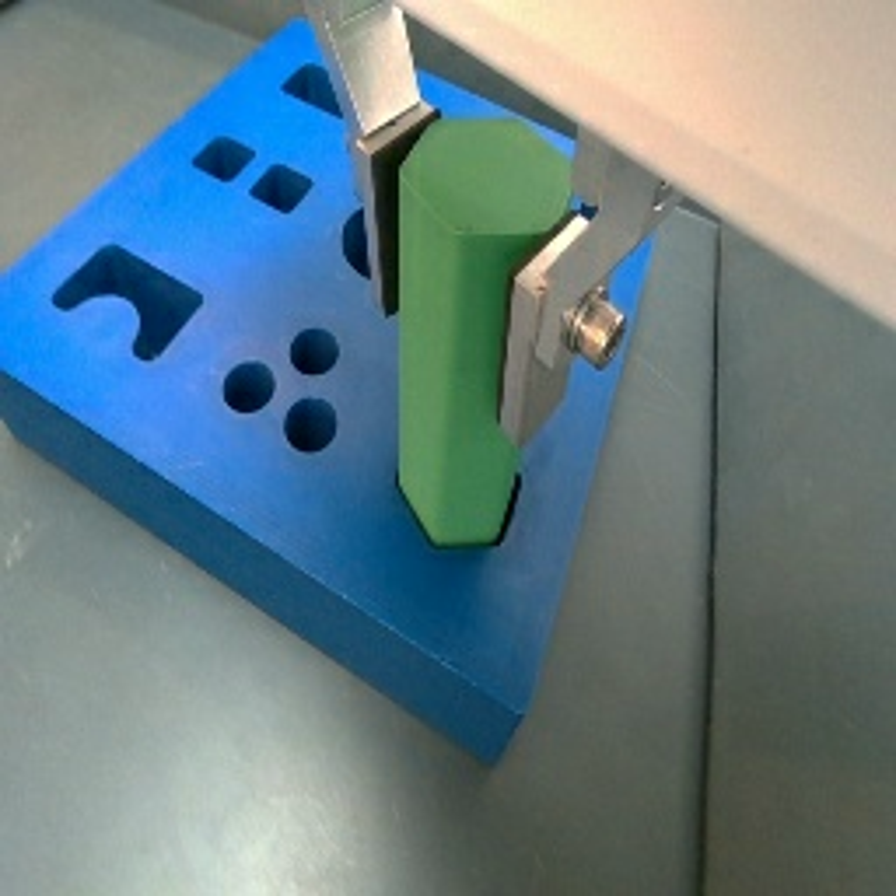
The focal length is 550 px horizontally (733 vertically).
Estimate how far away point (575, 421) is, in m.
0.211
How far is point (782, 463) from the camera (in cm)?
24.2
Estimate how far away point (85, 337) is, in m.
0.202
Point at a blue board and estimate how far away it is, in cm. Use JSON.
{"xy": [201, 344], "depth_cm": 20.7}
